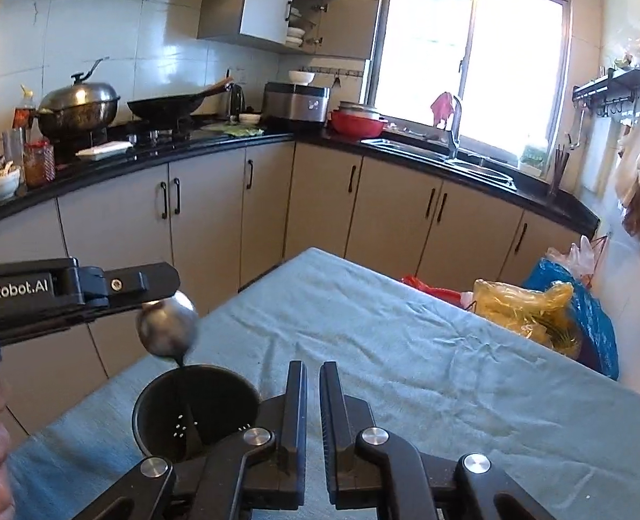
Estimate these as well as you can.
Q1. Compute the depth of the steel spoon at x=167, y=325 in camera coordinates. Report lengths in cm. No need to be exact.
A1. 17 cm

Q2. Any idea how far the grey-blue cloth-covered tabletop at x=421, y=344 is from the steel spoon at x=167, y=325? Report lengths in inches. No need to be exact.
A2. 13 in

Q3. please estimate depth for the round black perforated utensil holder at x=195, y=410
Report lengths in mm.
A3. 200 mm

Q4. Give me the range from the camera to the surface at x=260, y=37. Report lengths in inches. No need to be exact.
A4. 53 in

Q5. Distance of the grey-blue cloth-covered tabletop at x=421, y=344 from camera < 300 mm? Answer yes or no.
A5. No

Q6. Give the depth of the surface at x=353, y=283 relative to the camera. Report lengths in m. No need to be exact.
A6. 0.50 m

